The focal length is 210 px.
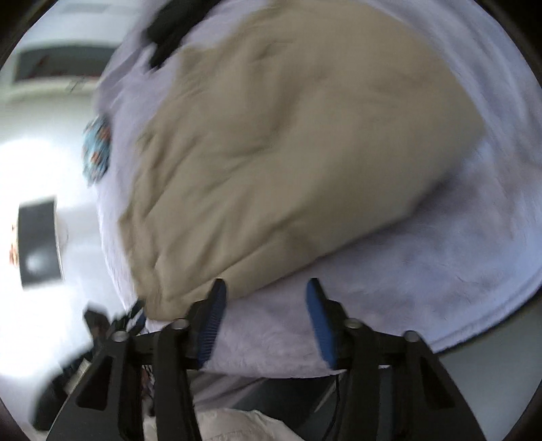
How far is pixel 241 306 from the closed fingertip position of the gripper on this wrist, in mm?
165

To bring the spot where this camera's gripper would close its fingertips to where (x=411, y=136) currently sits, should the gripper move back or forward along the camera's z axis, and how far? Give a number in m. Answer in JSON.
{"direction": "back", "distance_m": 0.026}

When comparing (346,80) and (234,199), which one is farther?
(234,199)

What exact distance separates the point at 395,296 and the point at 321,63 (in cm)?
22.6

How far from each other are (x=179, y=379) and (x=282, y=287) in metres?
0.184

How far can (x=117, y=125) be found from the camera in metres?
0.581

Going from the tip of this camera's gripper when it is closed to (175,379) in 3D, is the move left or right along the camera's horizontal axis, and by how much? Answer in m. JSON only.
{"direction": "left", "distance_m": 0.029}

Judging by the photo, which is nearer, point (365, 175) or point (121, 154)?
point (365, 175)

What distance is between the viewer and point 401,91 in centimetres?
10.3

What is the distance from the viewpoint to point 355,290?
0.594 ft

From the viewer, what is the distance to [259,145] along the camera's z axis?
18.8 cm

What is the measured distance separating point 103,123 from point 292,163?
0.850 metres

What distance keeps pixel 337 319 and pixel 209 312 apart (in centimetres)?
5.6

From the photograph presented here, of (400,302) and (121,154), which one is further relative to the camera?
(121,154)

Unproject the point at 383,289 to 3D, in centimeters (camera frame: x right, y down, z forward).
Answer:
(11.0, 5.6, 16.9)

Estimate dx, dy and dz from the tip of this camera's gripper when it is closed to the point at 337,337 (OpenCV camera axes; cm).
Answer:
(2.6, 0.5, -6.0)

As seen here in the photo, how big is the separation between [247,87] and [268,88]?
0.028m

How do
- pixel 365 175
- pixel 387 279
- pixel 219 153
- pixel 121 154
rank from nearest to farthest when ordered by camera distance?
1. pixel 365 175
2. pixel 387 279
3. pixel 219 153
4. pixel 121 154

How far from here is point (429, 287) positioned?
0.470 feet

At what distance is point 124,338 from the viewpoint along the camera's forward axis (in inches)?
2.42

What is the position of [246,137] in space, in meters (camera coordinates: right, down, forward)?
(-0.020, -0.093, 0.194)

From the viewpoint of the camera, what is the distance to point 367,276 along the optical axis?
177 millimetres

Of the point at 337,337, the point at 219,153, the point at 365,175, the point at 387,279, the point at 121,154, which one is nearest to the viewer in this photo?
the point at 337,337

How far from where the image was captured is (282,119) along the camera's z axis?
17.1cm

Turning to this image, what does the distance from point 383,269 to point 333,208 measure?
83mm

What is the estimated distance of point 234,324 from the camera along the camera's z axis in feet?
0.949

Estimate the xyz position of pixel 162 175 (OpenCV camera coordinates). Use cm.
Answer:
(-17.4, -8.9, 30.6)
